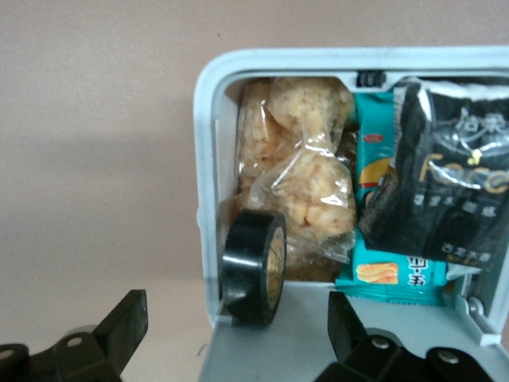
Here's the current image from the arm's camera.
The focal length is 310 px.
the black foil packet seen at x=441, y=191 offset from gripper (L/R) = 0.080 m to the right
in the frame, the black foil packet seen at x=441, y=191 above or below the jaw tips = above
